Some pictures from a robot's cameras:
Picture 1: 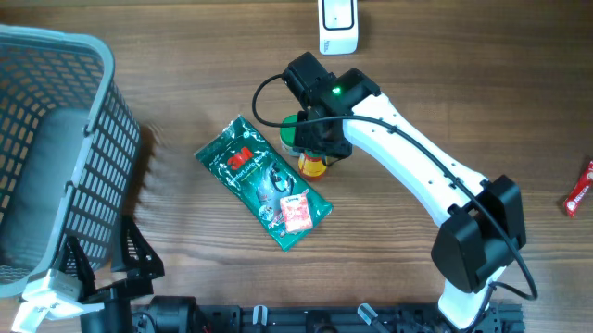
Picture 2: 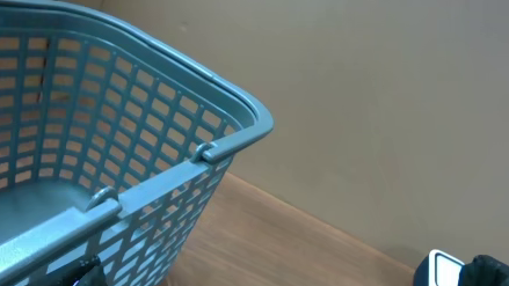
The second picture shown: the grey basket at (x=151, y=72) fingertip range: 439 mm
